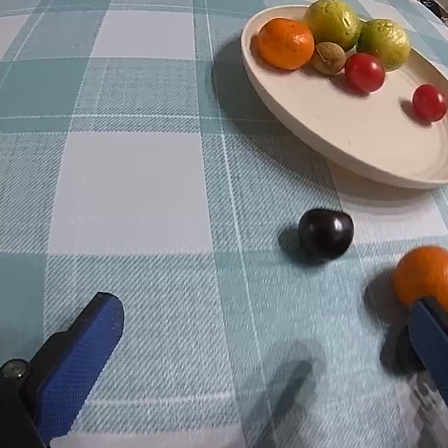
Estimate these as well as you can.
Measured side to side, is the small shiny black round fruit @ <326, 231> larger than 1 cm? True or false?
true

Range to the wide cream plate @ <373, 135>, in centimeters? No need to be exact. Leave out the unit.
23

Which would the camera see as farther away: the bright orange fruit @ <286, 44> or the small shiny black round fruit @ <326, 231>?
bright orange fruit

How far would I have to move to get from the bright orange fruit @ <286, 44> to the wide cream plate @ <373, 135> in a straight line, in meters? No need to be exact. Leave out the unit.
0.09

